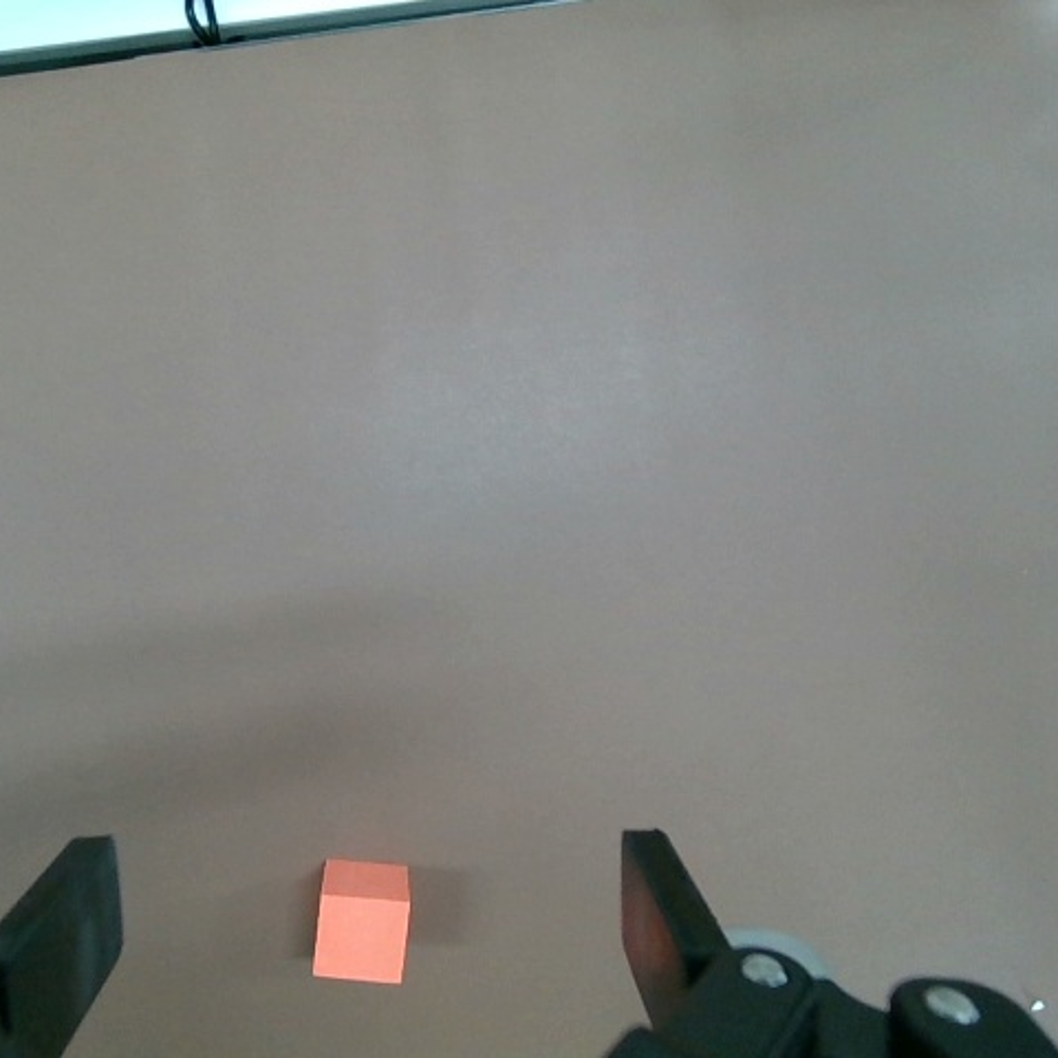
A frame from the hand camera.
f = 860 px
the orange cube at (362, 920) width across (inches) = 2.5
